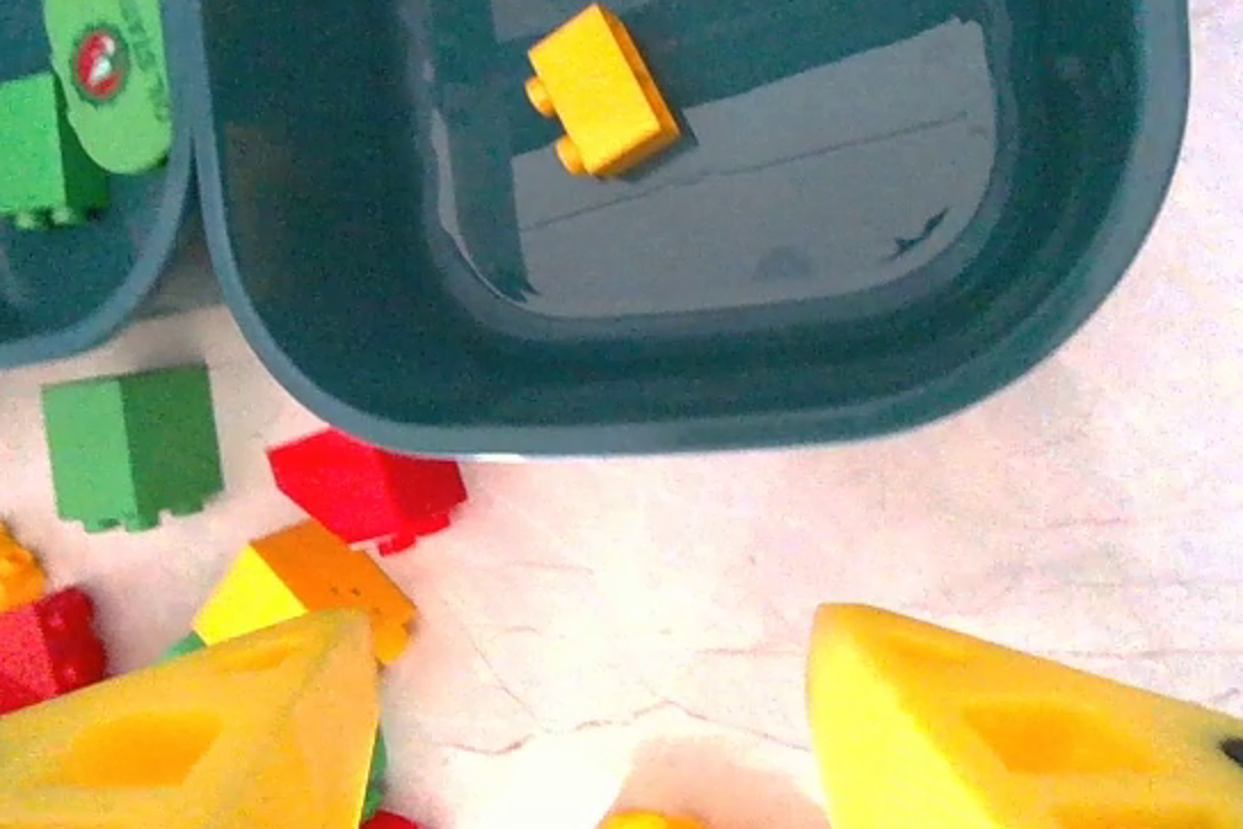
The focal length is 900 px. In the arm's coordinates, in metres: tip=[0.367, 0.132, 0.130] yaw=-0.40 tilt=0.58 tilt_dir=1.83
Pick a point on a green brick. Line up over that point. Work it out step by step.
Green brick: pixel (133, 446)
Where the gripper would land: (784, 465)
Gap right in the picture ≈ -0.168 m
Gap up in the picture ≈ 0.001 m
Picture right, in the arm's axes = (cos(yaw), sin(yaw)) = (cos(-0.40), sin(-0.40)) = (0.921, -0.389)
Picture up, in the arm's axes = (-sin(yaw), cos(yaw)) = (0.389, 0.921)
Move = gap right × picture right + gap up × picture up = -0.168 × (0.921, -0.389) + 0.001 × (0.389, 0.921) = (-0.154, 0.066) m
Goal = tip + move = (0.367, 0.132) + (-0.154, 0.066) = (0.213, 0.198) m
Length of the move = √((-0.154)² + 0.066²) = 0.168 m
Already lined up (within 0.02 m)? 0.168 ≥ 0.02, so no
